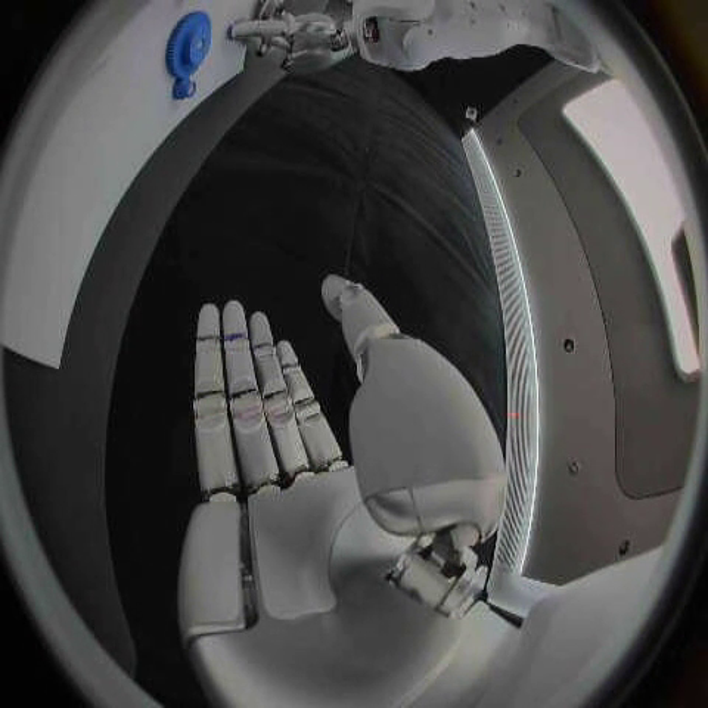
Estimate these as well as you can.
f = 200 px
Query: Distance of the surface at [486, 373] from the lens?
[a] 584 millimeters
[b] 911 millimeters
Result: b
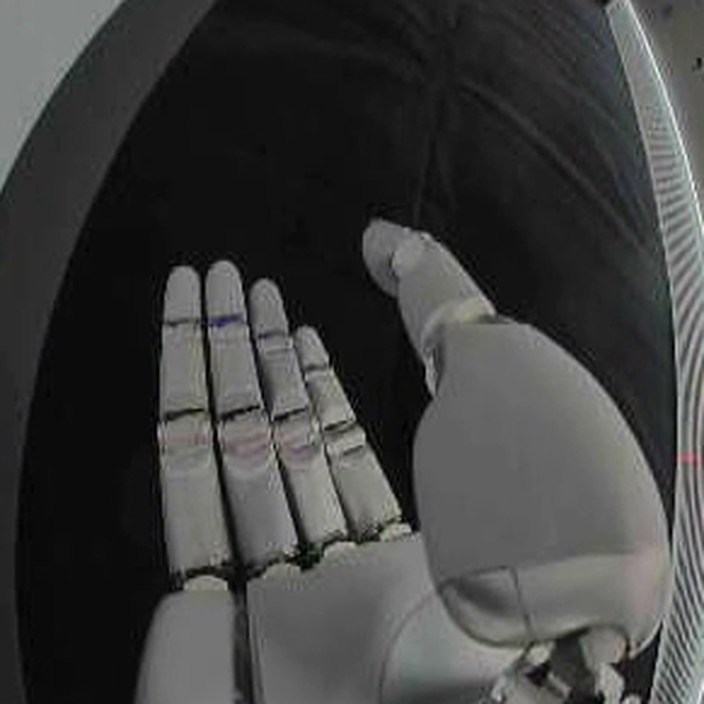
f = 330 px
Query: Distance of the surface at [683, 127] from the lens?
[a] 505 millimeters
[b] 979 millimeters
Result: b
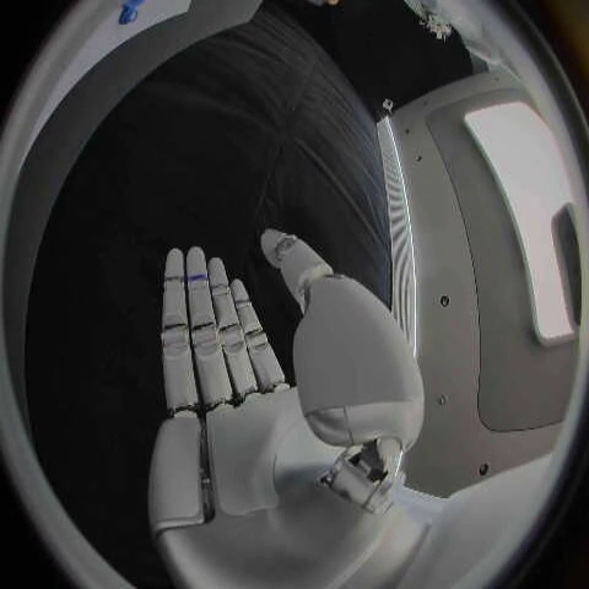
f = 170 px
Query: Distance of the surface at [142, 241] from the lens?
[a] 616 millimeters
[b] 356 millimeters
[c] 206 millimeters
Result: b
